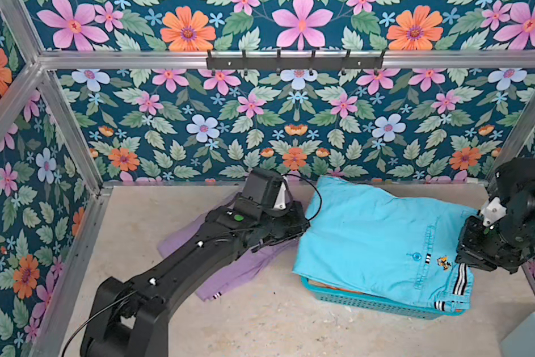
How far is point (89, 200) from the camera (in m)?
1.251
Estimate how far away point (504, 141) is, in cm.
115.0
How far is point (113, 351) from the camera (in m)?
0.506
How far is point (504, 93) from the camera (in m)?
1.043
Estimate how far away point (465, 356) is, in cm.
91.3
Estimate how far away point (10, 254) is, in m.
0.898
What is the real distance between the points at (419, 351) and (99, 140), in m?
0.982
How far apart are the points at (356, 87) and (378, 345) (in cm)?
62.1
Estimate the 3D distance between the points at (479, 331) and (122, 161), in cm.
103.3
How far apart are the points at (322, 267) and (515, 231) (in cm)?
35.0
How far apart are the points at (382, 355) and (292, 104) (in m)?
0.644
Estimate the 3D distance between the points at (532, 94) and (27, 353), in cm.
135.9
